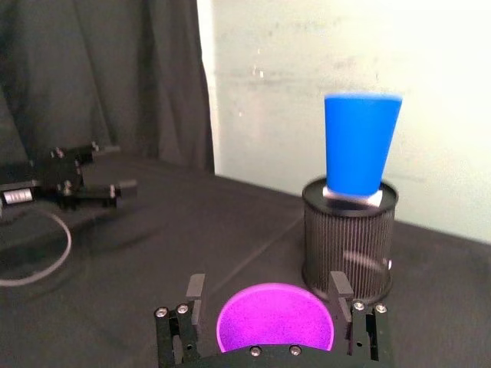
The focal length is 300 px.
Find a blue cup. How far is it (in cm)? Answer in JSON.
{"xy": [360, 120], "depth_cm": 23.4}
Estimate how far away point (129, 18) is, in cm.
74.7
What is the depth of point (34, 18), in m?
0.631
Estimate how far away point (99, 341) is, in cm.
25.6
